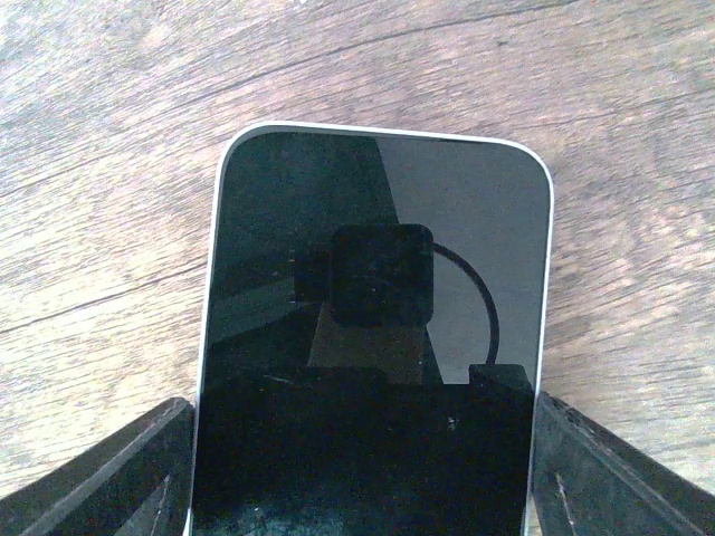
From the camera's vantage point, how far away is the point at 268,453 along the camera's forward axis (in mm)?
88

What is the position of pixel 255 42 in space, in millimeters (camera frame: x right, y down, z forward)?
(-26, -59, 114)

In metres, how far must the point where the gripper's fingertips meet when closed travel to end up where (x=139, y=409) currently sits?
0.065

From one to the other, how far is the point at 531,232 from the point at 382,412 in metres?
0.049

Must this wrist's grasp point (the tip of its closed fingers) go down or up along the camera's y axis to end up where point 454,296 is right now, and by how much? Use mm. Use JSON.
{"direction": "up", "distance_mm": 28}

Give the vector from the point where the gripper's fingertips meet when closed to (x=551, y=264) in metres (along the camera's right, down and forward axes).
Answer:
(0.043, -0.035, 0.003)

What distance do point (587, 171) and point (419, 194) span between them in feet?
0.129

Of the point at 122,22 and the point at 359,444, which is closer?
the point at 359,444

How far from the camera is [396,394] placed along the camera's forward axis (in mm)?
89

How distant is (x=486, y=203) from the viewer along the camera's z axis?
9.2 centimetres

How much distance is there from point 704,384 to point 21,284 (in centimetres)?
17.7

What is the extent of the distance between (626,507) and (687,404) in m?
0.045

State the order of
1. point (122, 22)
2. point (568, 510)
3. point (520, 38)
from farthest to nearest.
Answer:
1. point (122, 22)
2. point (520, 38)
3. point (568, 510)

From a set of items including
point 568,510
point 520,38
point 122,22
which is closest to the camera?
point 568,510

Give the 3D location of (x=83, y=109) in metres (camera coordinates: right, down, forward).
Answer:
(-0.078, -0.046, 0.124)

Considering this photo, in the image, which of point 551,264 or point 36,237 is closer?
point 551,264

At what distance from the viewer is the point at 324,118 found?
0.110 metres

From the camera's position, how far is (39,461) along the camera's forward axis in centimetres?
12.4

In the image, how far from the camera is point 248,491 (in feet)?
0.287

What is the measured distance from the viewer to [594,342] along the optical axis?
9.6 cm

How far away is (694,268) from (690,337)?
0.015 meters

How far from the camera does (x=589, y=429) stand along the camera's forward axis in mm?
76

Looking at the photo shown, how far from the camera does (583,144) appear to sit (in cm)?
9.8

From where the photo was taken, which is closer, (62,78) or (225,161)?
(225,161)

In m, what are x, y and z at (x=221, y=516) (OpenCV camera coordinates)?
(-0.027, 0.050, 0.088)

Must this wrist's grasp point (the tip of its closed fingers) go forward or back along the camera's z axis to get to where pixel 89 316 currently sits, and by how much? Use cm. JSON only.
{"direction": "forward", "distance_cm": 2.7}

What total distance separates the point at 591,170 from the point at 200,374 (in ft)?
0.316
